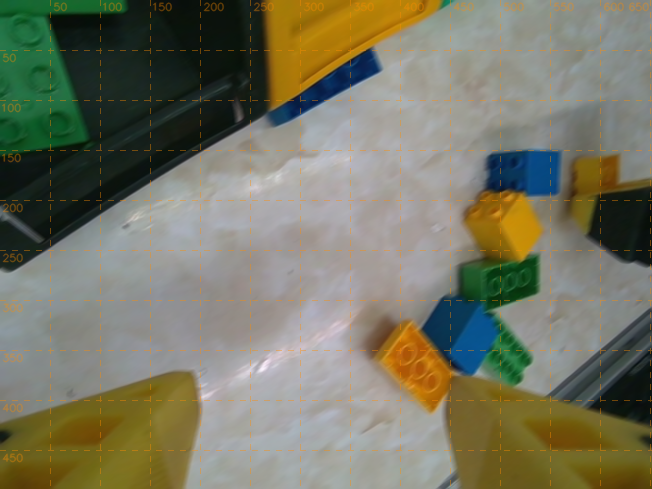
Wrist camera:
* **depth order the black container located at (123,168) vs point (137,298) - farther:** Point (137,298).
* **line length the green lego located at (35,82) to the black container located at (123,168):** 44 millimeters.
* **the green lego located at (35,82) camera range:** 146 millimeters.
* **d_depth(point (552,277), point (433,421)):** 56 millimeters.
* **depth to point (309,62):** 177 millimeters.
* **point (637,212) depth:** 292 millimeters.
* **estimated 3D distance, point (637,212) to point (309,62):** 271 millimeters.
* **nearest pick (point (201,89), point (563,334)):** Point (201,89).
